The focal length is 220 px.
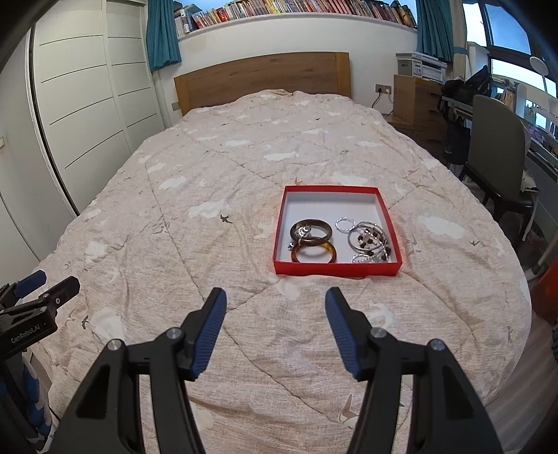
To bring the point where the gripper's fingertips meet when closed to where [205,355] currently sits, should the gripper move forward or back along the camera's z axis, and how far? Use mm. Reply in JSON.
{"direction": "back", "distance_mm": 56}

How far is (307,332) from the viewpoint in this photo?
0.255 m

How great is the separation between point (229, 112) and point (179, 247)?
1236mm

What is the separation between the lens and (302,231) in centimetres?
38.9

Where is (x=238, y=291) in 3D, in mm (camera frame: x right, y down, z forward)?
(-59, 86, 322)

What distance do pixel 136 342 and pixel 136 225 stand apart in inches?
12.63

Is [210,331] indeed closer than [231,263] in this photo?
Yes

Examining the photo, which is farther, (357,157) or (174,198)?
(357,157)

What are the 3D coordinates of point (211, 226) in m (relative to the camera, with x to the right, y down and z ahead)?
(-0.136, -0.019, 0.439)

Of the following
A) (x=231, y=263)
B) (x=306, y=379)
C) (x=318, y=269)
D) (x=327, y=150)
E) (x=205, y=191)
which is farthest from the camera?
(x=327, y=150)

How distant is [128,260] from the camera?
0.399m

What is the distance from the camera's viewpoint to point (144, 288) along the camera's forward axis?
34.9 cm

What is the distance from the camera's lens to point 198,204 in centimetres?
50.8

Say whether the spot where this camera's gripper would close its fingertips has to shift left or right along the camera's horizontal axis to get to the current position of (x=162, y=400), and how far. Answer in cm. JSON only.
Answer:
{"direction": "left", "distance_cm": 3.4}

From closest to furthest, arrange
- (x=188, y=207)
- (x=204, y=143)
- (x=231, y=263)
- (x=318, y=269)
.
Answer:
1. (x=318, y=269)
2. (x=231, y=263)
3. (x=188, y=207)
4. (x=204, y=143)

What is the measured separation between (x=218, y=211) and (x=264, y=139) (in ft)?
1.699

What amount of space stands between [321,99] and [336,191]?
46.32 inches

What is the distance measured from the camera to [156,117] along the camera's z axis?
5.328 feet

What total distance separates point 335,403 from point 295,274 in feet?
0.650

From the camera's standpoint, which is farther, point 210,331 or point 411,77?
point 411,77

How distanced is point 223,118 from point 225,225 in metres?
1.107

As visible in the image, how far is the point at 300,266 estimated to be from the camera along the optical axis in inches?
12.41

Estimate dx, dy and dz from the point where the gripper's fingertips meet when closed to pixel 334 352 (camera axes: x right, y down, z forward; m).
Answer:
(0.071, 0.108, 0.099)

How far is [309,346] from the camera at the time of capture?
0.790 ft

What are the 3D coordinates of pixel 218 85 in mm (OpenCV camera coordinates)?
(-504, -1325, 1506)

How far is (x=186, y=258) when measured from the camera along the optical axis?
1.256 feet

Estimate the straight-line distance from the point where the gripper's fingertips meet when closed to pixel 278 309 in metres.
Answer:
0.167
